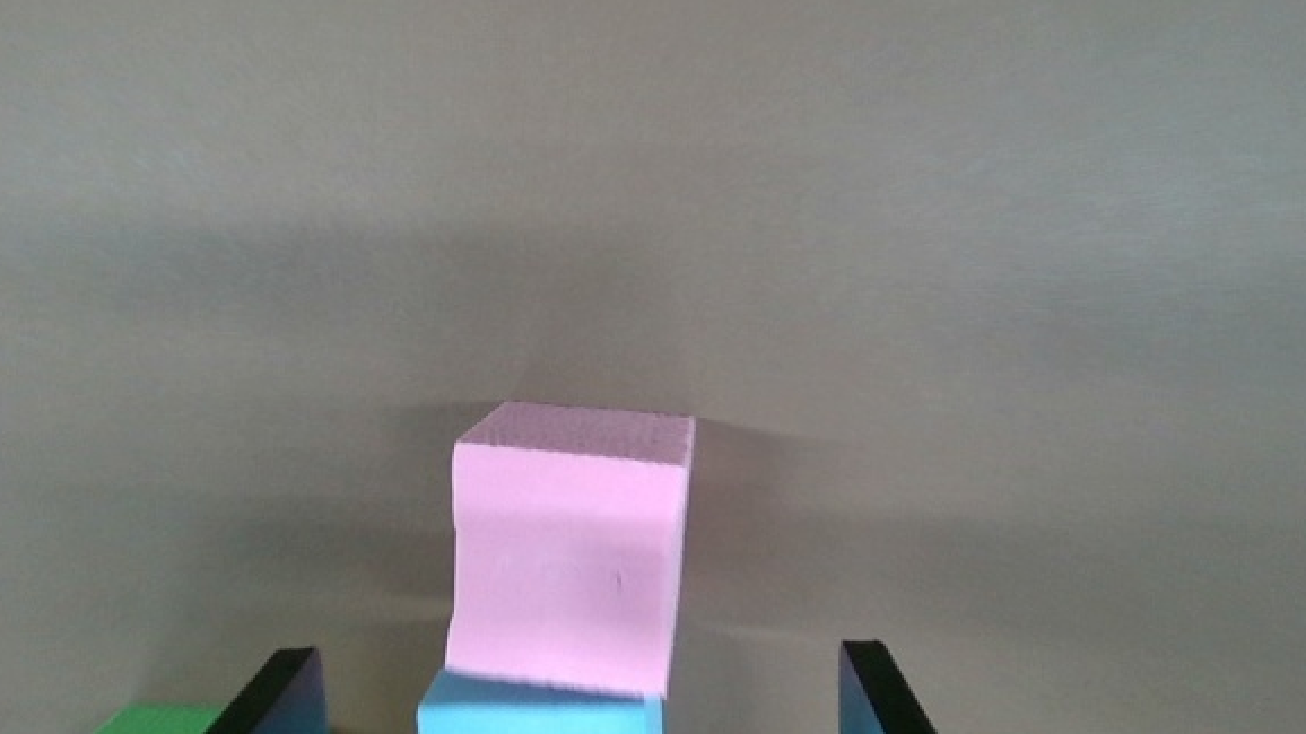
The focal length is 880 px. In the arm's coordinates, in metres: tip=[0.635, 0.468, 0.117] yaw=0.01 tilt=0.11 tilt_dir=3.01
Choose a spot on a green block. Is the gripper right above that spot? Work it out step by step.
Green block: at (145, 732)
Where the gripper would land: (619, 562)
Error right in the image ≈ -0.166 m
Error up in the image ≈ -0.081 m
Image right, in the arm's axes = (cos(yaw), sin(yaw)) = (cos(0.01), sin(0.01)) = (1.000, 0.010)
Image up, in the arm's axes = (-sin(yaw), cos(yaw)) = (-0.010, 1.000)
Move = error right × image right + error up × image up = -0.166 × (1.000, 0.010) + (-0.081) × (-0.010, 1.000) = (-0.165, -0.083) m
Target = tip + move = (0.635, 0.468) + (-0.165, -0.083) = (0.470, 0.385) m
Length of the move = √((-0.165)² + (-0.083)²) = 0.185 m
Lined up (within 0.02 m)? 0.185 ≥ 0.02, so no
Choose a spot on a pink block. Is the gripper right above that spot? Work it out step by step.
Pink block: at (572, 495)
Where the gripper would land: (619, 562)
Error right in the image ≈ -0.011 m
Error up in the image ≈ 0.016 m
Image right, in the arm's axes = (cos(yaw), sin(yaw)) = (cos(0.01), sin(0.01)) = (1.000, 0.010)
Image up, in the arm's axes = (-sin(yaw), cos(yaw)) = (-0.010, 1.000)
Move = error right × image right + error up × image up = -0.011 × (1.000, 0.010) + 0.016 × (-0.010, 1.000) = (-0.011, 0.016) m
Target = tip + move = (0.635, 0.468) + (-0.011, 0.016) = (0.624, 0.484) m
Length of the move = √((-0.011)² + 0.016²) = 0.019 m
Lined up (within 0.02 m)? 0.019 < 0.02, so yes
